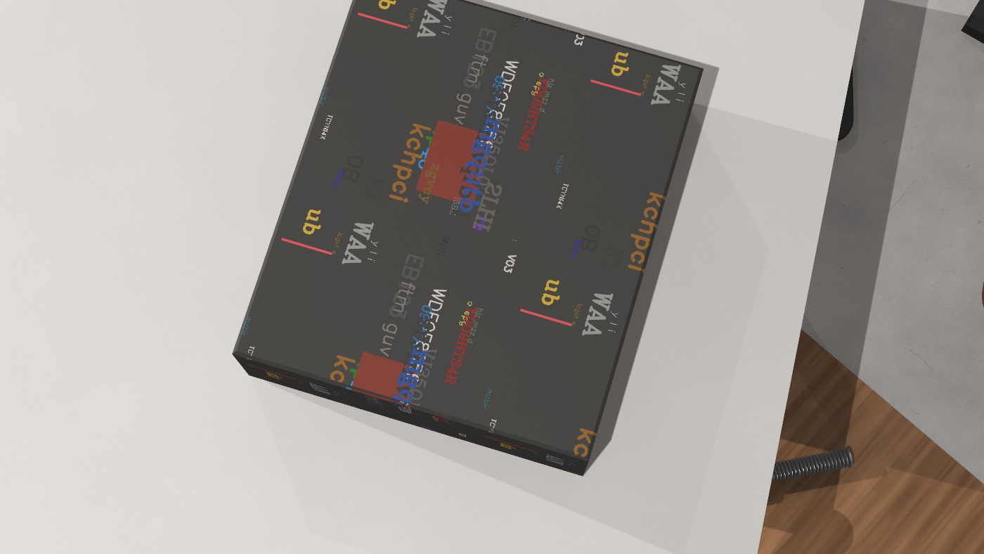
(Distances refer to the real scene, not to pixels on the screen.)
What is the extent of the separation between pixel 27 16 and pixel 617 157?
0.147 metres

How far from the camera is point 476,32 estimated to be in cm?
40.2

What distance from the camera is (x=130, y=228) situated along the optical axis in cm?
42.2

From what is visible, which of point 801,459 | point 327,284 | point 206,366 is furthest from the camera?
point 801,459

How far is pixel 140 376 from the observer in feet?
1.359

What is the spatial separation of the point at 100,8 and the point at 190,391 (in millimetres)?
95

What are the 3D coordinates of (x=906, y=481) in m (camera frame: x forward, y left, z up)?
(0.903, -0.206, -0.101)

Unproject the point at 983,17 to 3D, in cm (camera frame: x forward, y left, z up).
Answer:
(94.3, -25.5, 13.4)

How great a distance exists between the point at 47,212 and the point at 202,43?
0.054 metres

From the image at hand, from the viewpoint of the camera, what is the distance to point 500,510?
1.336ft

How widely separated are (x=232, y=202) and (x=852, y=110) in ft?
1.888

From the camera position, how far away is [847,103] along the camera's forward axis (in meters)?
0.938

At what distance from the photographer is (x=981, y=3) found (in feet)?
3.101

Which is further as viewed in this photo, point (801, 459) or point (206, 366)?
point (801, 459)

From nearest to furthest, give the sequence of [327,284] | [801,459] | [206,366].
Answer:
[327,284], [206,366], [801,459]

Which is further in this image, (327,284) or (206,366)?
(206,366)

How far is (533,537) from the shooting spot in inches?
15.98

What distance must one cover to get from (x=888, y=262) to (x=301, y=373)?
59.6cm

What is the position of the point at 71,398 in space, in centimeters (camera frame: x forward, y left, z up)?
(41.3, 9.5, -2.8)

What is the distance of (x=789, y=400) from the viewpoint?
913mm

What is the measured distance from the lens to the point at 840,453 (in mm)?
896

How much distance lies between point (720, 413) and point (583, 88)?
0.262ft
